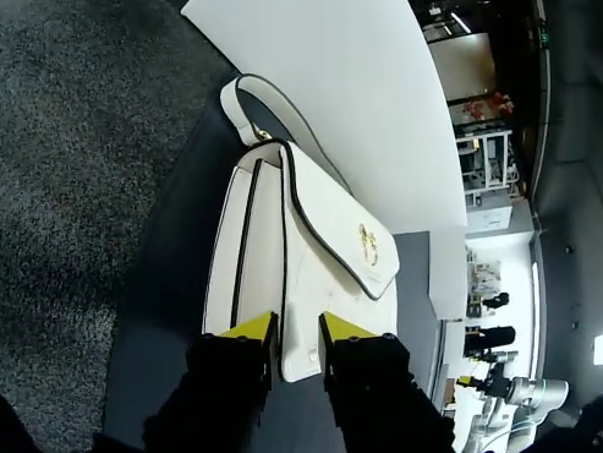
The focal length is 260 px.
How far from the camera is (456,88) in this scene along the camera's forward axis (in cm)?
326.7

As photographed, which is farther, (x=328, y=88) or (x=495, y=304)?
(x=495, y=304)

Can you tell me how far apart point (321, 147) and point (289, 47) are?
0.106m

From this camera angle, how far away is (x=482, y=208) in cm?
377.4

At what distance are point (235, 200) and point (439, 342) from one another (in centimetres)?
144.0

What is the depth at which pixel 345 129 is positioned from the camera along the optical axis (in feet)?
0.701

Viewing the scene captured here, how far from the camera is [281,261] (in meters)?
0.123

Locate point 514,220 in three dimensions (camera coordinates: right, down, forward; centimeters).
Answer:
(436.9, -9.5, 398.8)

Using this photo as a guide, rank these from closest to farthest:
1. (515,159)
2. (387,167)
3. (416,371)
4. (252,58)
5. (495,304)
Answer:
(252,58), (387,167), (416,371), (515,159), (495,304)

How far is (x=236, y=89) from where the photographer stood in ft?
0.551

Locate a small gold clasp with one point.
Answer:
[369,244]

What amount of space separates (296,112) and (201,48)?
0.326 ft

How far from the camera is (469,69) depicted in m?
2.961

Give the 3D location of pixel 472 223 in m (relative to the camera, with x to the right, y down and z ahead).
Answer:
(3.188, -0.047, 4.068)

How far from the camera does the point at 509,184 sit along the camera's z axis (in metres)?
3.304

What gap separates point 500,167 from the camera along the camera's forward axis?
3058 millimetres

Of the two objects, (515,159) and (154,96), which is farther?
(515,159)

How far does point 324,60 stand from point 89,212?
0.177m
